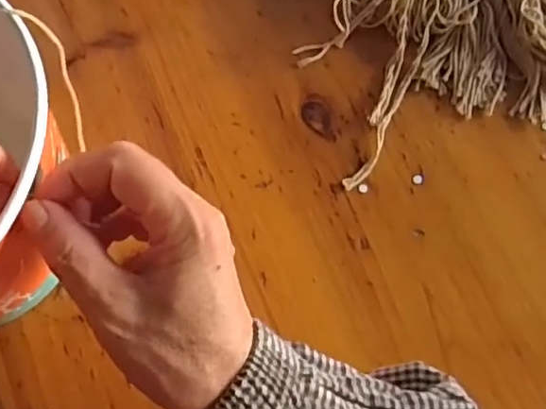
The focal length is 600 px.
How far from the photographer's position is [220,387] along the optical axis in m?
0.23

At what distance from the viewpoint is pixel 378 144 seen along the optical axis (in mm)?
378

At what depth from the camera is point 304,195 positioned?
368mm

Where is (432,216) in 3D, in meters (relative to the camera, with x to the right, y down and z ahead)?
(0.095, 0.005, 0.370)

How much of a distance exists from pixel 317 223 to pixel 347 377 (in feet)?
0.34

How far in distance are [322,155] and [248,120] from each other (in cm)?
5.2

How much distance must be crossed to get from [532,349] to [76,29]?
0.34 metres

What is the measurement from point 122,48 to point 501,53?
0.821ft

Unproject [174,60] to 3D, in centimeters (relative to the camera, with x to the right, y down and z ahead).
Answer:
(-6.6, -9.6, 38.9)

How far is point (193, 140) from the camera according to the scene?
37.2 centimetres

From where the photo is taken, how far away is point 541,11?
1.277 ft

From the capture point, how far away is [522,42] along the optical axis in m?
0.39

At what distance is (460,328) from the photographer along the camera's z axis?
1.157 ft

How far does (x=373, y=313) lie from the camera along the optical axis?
352 mm

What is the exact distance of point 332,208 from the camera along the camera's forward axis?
0.37 m

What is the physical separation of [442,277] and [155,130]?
193mm

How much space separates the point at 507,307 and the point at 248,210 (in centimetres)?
15.8

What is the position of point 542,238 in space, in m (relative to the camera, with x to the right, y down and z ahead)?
(0.160, 0.018, 0.369)
